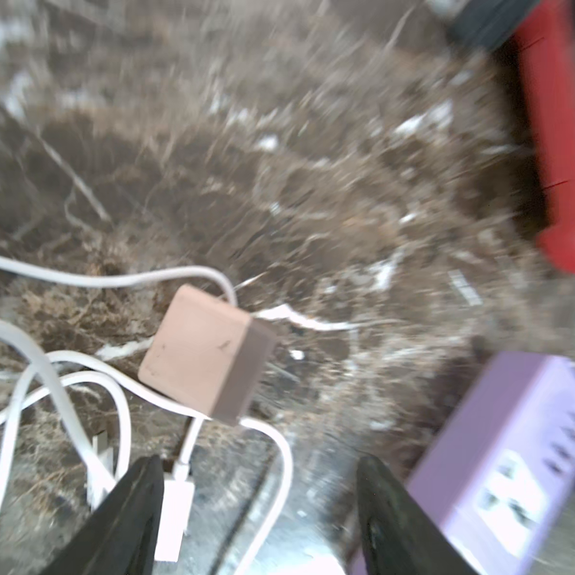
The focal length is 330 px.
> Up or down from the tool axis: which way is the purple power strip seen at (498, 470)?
Shift down.
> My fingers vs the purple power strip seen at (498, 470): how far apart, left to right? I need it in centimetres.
12.0 cm right.
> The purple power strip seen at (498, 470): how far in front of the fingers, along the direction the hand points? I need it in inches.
Looks like 1.7 in.
